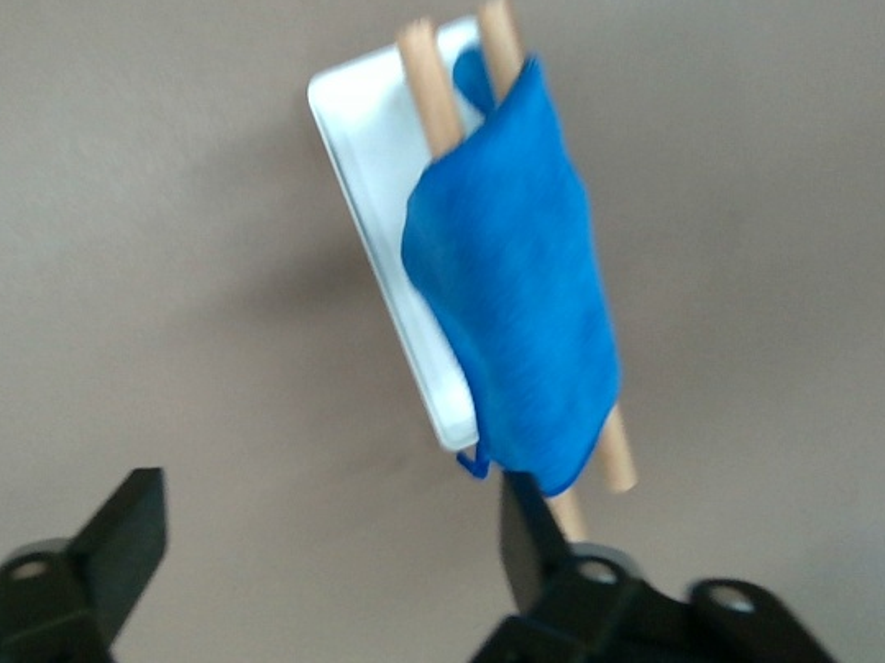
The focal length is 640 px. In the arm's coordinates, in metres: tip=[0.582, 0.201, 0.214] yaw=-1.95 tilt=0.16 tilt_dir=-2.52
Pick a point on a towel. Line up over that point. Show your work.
Towel: at (514, 286)
Going straight down, the gripper lands at: (307, 321)
Offset right in the image: about 0.077 m
Offset up in the image: about 0.042 m
Image right, in the arm's axes = (cos(yaw), sin(yaw)) = (cos(-1.95), sin(-1.95)) = (-0.370, -0.929)
Image up, in the arm's axes = (-sin(yaw), cos(yaw)) = (0.929, -0.370)
Move = offset right * image right + offset up * image up = 0.077 * (-0.370, -0.929) + 0.042 * (0.929, -0.370) = (0.011, -0.087) m
Goal = tip + move = (0.582, 0.201) + (0.011, -0.087) = (0.593, 0.114) m
Length of the move = sqrt(0.011^2 + (-0.087)^2) = 0.088 m
Lined up to begin with (within 0.02 m)? 0.088 >= 0.02, so no
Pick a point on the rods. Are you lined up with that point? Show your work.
Rods: at (417, 64)
Going straight down, the gripper lands at: (307, 321)
Offset right in the image: about 0.039 m
Offset up in the image: about 0.124 m
Image right, in the arm's axes = (cos(yaw), sin(yaw)) = (cos(-1.95), sin(-1.95)) = (-0.370, -0.929)
Image up, in the arm's axes = (-sin(yaw), cos(yaw)) = (0.929, -0.370)
Move = offset right * image right + offset up * image up = 0.039 * (-0.370, -0.929) + 0.124 * (0.929, -0.370) = (0.101, -0.082) m
Goal = tip + move = (0.582, 0.201) + (0.101, -0.082) = (0.683, 0.119) m
Length of the move = sqrt(0.101^2 + (-0.082)^2) = 0.130 m
Lined up (within 0.02 m)? 0.130 >= 0.02, so no
